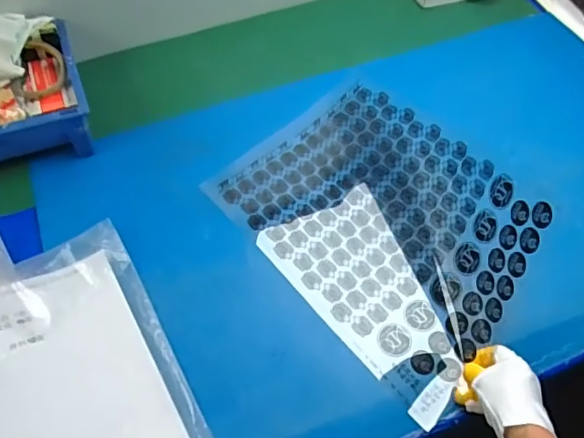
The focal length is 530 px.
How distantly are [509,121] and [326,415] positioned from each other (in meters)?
0.529

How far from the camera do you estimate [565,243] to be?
0.707 m

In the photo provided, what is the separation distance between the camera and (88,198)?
2.403 feet

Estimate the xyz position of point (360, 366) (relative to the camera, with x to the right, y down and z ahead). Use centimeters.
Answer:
(7.8, 16.9, 60.7)

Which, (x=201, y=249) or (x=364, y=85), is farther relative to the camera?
(x=364, y=85)

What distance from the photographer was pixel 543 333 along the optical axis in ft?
2.046

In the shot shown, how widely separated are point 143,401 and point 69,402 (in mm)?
77

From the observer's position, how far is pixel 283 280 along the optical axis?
662 mm

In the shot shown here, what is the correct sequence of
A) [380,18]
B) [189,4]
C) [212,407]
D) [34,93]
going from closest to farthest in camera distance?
[212,407]
[34,93]
[380,18]
[189,4]

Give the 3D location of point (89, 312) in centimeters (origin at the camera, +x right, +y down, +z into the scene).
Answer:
(-24.0, 11.1, 63.3)

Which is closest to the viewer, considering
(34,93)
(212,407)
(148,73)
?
(212,407)

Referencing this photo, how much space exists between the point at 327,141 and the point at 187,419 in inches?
16.77

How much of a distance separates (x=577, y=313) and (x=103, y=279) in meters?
0.581

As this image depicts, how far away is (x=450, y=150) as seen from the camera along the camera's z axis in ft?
2.213

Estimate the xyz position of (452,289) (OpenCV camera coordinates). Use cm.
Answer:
(19.4, 8.5, 63.6)

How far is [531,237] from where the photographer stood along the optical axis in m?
0.543

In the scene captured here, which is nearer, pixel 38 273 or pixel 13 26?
pixel 38 273

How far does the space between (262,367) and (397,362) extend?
156mm

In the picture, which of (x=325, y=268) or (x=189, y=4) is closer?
(x=325, y=268)

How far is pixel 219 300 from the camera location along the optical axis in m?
0.647

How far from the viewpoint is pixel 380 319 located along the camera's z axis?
638 millimetres

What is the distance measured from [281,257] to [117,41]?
61.7cm

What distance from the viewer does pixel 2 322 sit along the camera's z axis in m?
0.608
